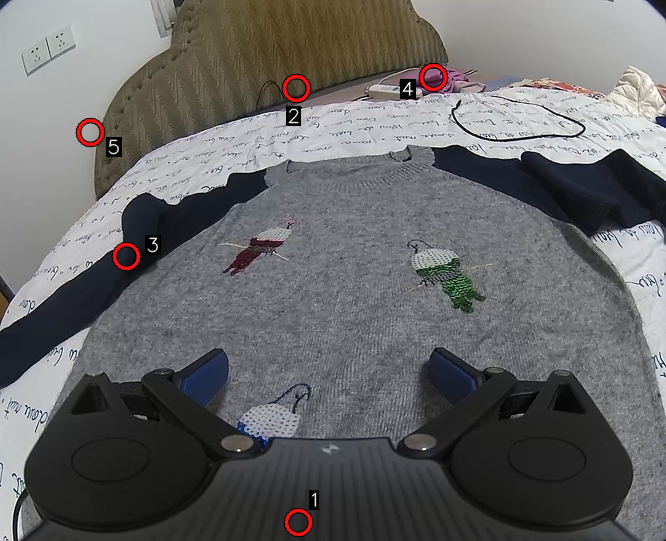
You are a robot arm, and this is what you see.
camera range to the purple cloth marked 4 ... 816 mm
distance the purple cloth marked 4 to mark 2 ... 520 mm
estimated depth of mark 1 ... 39 mm
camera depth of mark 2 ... 1043 mm
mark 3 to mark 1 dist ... 273 mm
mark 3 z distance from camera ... 238 mm
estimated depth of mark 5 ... 638 mm
